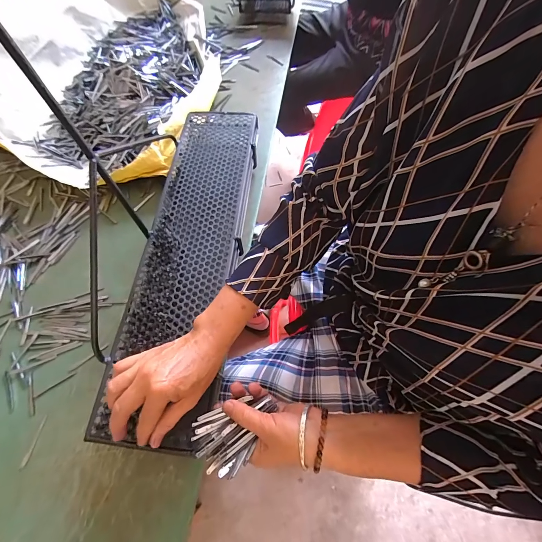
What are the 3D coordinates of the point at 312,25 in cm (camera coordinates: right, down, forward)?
(14.8, -88.6, 103.0)

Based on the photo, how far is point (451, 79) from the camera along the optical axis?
193 mm

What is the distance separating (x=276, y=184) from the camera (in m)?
1.419

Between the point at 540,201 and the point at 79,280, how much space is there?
0.618 meters

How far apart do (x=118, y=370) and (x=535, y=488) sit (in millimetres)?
405

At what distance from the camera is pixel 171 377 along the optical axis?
0.894 feet

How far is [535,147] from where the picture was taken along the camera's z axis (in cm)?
17.0

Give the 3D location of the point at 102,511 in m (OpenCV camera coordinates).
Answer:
(-0.223, 0.318, 0.348)

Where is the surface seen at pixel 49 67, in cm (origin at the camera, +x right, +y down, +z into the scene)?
(-59.5, -54.5, 73.2)

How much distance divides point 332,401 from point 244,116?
0.567 m

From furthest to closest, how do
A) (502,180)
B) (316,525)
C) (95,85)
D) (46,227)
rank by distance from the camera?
(316,525), (95,85), (46,227), (502,180)

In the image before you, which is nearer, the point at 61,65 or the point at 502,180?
the point at 502,180

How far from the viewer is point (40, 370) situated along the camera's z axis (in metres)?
0.420

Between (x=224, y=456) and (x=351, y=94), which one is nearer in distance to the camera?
(x=224, y=456)

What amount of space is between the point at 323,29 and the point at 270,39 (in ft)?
1.083

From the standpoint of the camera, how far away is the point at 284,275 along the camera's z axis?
0.337m

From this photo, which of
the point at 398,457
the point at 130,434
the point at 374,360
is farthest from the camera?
the point at 374,360

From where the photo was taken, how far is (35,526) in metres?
0.340

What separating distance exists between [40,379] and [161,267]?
0.261m

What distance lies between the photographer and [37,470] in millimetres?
365

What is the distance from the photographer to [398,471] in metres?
0.270

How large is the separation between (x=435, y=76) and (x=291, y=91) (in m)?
0.817

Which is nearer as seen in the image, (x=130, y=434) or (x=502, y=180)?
(x=502, y=180)
